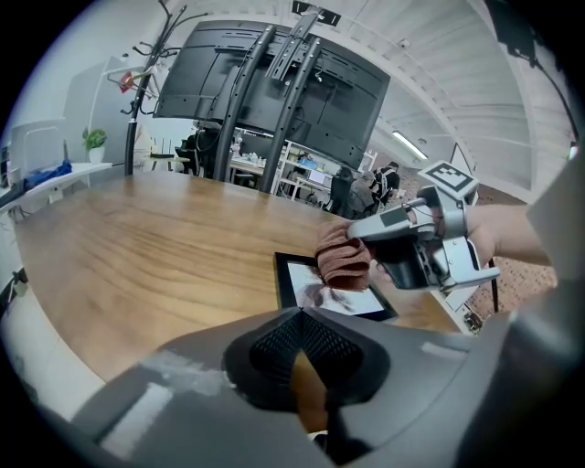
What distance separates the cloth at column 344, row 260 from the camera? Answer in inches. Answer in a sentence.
From where the picture was taken, the cloth at column 344, row 260 is about 6.0 inches away.

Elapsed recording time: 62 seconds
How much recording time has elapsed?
62 seconds

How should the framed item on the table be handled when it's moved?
Hold it by the edges of its frame with a gentle grip so the front surface doesn't get scratched or smudged.

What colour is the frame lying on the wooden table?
Black

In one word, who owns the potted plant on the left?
Unknown

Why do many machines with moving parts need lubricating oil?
Oil reduces friction between moving parts, which cuts down on wear and heat.

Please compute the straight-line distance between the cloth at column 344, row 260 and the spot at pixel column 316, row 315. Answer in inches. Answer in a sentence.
Measured point to point, the cloth at column 344, row 260 and the spot at pixel column 316, row 315 are 3.2 inches apart.

